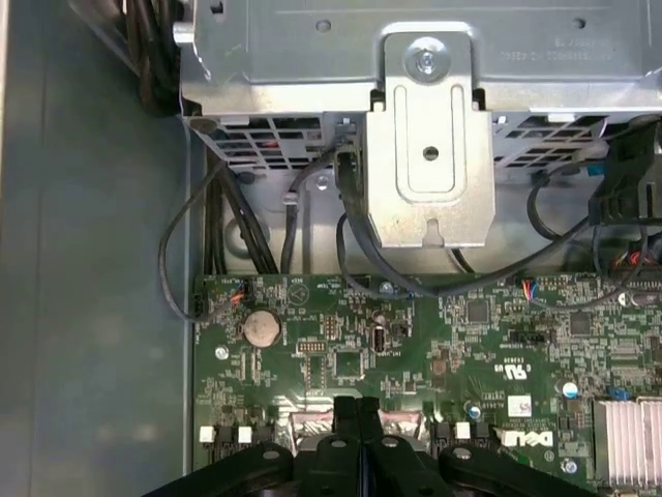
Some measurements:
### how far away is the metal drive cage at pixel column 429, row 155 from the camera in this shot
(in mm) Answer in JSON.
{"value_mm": 159}

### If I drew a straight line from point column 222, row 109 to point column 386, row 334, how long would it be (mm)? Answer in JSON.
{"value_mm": 145}

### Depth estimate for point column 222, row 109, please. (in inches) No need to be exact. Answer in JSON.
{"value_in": 6}

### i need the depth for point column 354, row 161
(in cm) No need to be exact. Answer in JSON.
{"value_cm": 18}

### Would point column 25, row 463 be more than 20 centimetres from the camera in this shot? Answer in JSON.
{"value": false}

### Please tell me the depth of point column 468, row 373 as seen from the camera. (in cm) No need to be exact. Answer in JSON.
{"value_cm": 23}

